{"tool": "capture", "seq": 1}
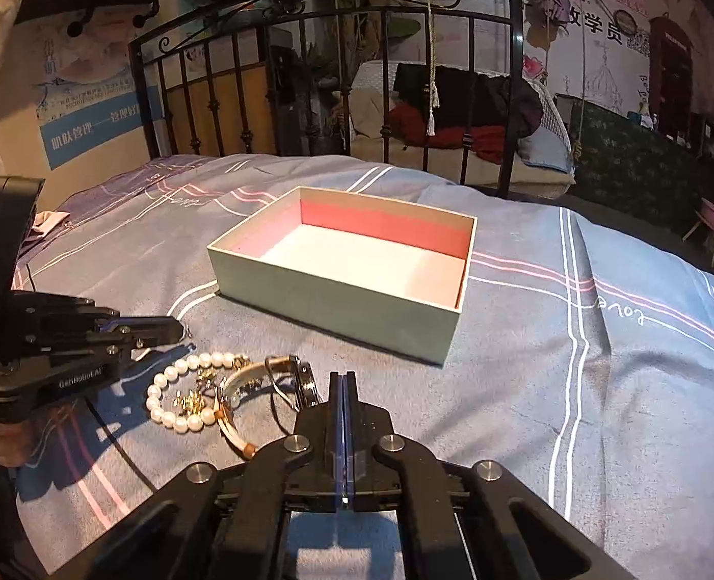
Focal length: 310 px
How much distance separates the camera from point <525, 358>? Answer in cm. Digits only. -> 19.7
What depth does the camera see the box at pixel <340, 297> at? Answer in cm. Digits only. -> 20.3
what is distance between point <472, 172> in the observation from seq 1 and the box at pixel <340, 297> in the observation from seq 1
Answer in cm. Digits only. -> 120.9
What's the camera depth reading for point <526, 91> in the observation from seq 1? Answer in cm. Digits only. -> 123.1
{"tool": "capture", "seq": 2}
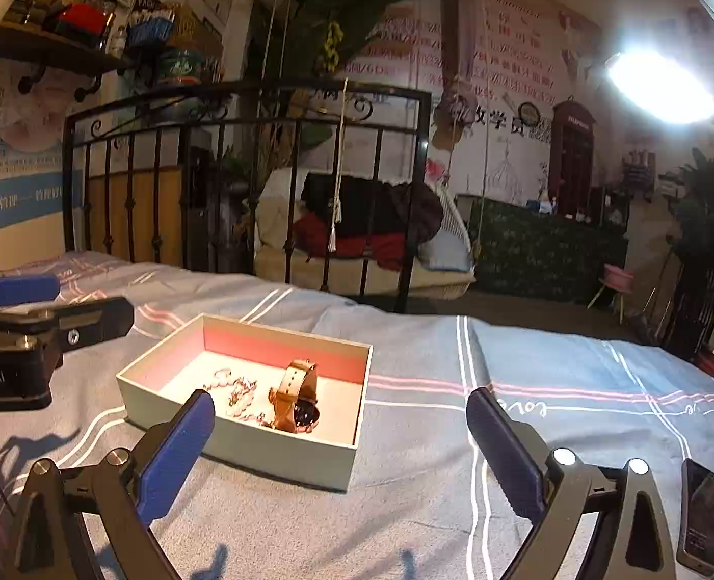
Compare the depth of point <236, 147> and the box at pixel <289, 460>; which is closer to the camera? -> box at pixel <289, 460>
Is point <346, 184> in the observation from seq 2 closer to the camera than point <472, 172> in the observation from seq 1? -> No.
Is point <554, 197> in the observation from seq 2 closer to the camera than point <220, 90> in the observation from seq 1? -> No.
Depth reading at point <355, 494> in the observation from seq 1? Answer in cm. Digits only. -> 6.4
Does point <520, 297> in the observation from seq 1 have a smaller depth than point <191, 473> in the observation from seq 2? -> No.
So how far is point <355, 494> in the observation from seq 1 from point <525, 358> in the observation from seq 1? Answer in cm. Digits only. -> 18.0
